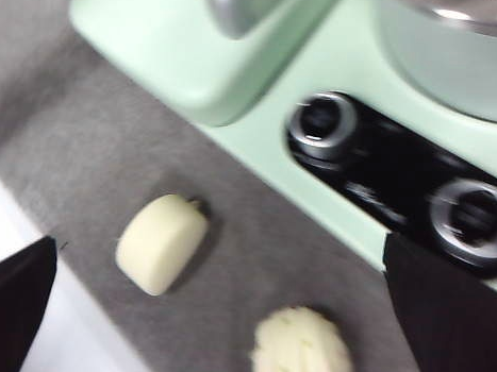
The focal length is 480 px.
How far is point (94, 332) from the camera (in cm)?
34.5
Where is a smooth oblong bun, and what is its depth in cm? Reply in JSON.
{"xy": [160, 243], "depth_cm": 30.5}
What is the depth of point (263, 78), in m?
0.291
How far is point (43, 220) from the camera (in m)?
0.401
